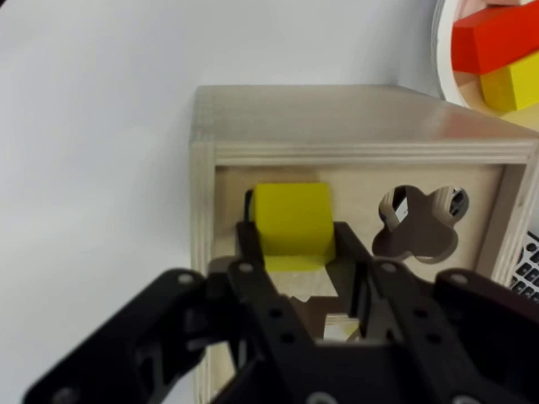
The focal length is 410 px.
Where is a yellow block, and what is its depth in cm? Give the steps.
Position in the image: (293, 215)
Opposite edges: (291, 183), (292, 271)
Span in the image = sqrt((292 - 291)^2 + (271 - 183)^2) = 88 px
True span: about 3.5 cm
Depth = focal length * true span / span in the image = 410 * 3.5 / 88 = 16.3 cm
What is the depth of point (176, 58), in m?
0.27
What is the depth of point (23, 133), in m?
0.29
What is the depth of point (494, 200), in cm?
16.7
